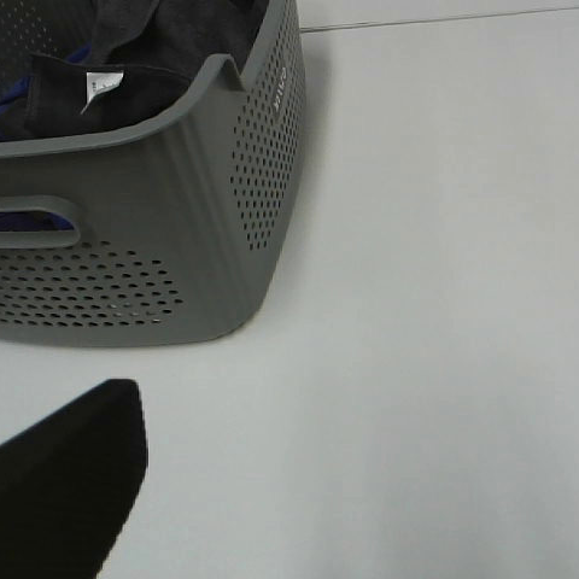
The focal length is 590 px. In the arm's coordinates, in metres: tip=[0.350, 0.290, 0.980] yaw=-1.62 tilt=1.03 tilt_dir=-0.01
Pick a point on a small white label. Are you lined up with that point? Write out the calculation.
Small white label: pixel (103, 83)
Spot straight below the gripper: below the picture
Error right in the picture ~ -0.204 m
Error up in the picture ~ 0.320 m
Picture right, in the arm's axes = (cos(yaw), sin(yaw)) = (cos(-1.62), sin(-1.62)) = (-0.049, -0.999)
Picture up, in the arm's axes = (-sin(yaw), cos(yaw)) = (0.999, -0.049)
Move = error right * picture right + error up * picture up = -0.204 * (-0.049, -0.999) + 0.320 * (0.999, -0.049) = (0.330, 0.188) m
New position = tip + move = (0.350, 0.290) + (0.330, 0.188) = (0.680, 0.478) m
Length of the move = sqrt(0.330**2 + 0.188**2) = 0.380 m
Lined up (within 0.02 m)? 0.380 >= 0.02, so no
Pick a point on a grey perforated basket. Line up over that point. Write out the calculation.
Grey perforated basket: pixel (176, 205)
Spot straight below the gripper: below the picture
Error right in the picture ~ -0.110 m
Error up in the picture ~ 0.169 m
Picture right, in the arm's axes = (cos(yaw), sin(yaw)) = (cos(-1.62), sin(-1.62)) = (-0.049, -0.999)
Picture up, in the arm's axes = (-sin(yaw), cos(yaw)) = (0.999, -0.049)
Move = error right * picture right + error up * picture up = -0.110 * (-0.049, -0.999) + 0.169 * (0.999, -0.049) = (0.174, 0.102) m
New position = tip + move = (0.350, 0.290) + (0.174, 0.102) = (0.524, 0.392) m
Length of the move = sqrt(0.174**2 + 0.102**2) = 0.202 m
Lined up before the move (within 0.02 m)? 0.202 >= 0.02, so no
